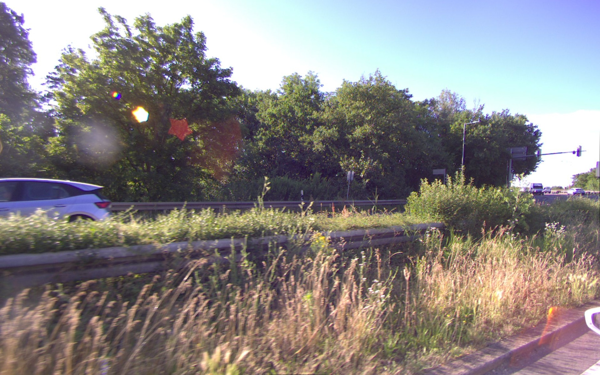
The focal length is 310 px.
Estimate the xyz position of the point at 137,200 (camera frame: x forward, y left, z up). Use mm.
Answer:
(8014, 4280, -277)

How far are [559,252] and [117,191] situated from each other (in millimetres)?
9652

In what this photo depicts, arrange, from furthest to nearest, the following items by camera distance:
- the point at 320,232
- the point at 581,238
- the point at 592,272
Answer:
the point at 581,238 → the point at 592,272 → the point at 320,232

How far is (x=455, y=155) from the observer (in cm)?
3910

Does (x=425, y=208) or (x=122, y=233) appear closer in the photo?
(x=122, y=233)

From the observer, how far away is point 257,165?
28930 mm

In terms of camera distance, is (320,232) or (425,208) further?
(425,208)

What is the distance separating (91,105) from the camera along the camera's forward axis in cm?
1274

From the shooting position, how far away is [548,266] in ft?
15.0

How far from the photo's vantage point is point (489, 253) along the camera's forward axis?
5.19 m

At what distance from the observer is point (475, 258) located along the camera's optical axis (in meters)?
5.17

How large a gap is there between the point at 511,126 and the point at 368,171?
1305 inches

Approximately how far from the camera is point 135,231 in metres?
3.42

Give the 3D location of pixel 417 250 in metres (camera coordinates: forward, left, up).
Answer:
(4.90, -1.83, -0.93)

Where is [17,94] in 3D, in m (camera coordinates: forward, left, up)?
(33.27, 30.83, 9.86)

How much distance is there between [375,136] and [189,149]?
13196mm

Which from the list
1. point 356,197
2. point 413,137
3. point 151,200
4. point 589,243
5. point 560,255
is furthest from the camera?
point 413,137

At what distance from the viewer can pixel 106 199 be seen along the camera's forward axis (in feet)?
25.1

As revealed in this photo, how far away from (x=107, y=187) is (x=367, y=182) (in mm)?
17411

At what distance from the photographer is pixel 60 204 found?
23.2ft

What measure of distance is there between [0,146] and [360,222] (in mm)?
17096

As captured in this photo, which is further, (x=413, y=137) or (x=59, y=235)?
(x=413, y=137)

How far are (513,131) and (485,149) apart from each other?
13066mm
